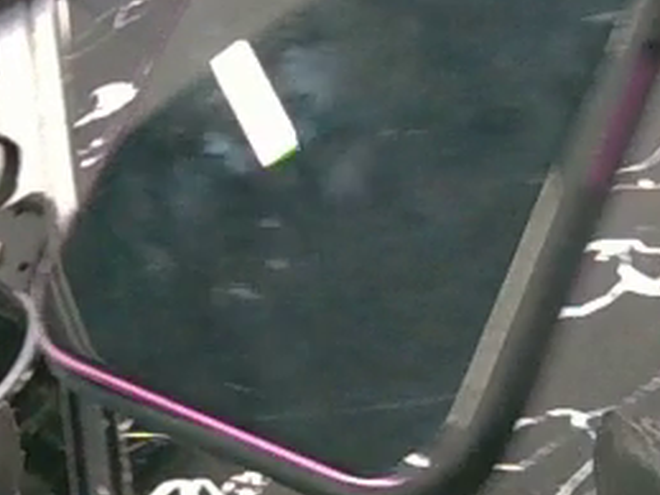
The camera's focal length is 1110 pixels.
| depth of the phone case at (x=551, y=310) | 4.8in |
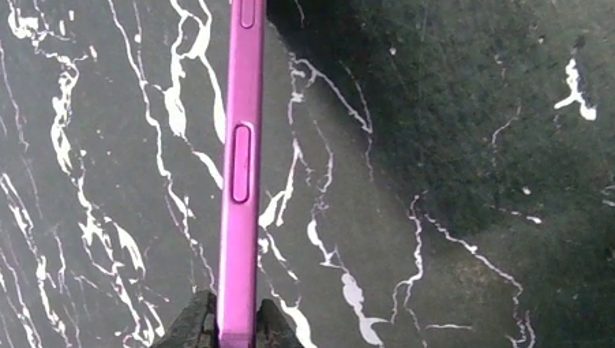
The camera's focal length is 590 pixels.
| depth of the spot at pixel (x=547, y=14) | 6.4in |
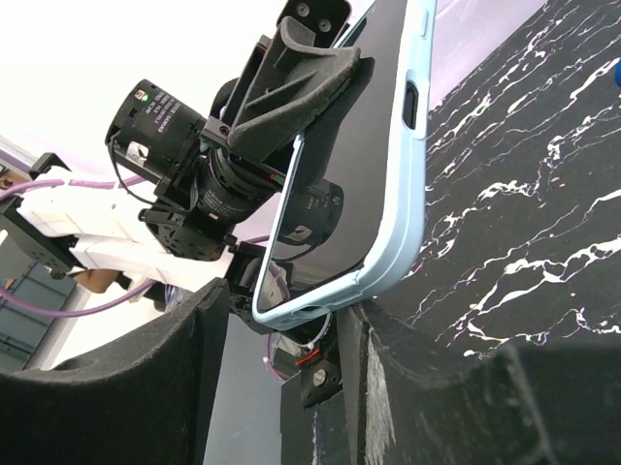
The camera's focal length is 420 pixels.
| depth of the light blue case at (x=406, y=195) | 3.9in |
